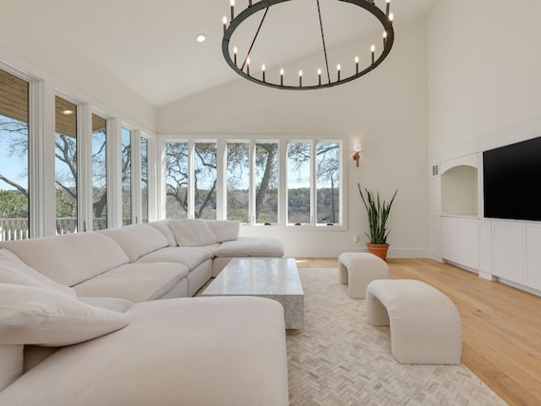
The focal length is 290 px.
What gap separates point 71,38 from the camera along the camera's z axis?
3108 mm

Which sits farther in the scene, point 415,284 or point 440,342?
point 415,284

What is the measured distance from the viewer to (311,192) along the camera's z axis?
5567 millimetres

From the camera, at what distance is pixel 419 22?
5342mm

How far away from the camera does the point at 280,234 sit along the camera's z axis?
549cm

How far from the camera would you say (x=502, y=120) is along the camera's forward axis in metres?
3.58

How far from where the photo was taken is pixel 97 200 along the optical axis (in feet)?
12.5

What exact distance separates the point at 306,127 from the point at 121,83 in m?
3.14

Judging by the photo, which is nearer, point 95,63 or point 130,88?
point 95,63

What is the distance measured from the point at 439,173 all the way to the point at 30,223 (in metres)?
5.70

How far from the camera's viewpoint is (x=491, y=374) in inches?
66.5

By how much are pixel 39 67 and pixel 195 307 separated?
2.85 metres

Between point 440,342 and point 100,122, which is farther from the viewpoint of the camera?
point 100,122

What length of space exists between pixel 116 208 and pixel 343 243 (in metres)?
3.86

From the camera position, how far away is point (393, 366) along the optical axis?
5.80 ft

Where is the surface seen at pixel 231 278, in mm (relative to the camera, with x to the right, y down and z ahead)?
(-342, 667, 2564)

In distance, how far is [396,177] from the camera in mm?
5395

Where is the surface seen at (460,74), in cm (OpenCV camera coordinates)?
(298, -201, 442)

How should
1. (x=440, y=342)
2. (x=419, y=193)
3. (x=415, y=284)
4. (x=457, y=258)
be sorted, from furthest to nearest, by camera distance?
1. (x=419, y=193)
2. (x=457, y=258)
3. (x=415, y=284)
4. (x=440, y=342)

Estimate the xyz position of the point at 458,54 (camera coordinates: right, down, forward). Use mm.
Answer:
(2979, -2341, 4466)

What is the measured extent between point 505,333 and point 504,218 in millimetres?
1899

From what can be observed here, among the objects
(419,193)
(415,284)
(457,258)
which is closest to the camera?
(415,284)

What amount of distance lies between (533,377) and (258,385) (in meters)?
1.84
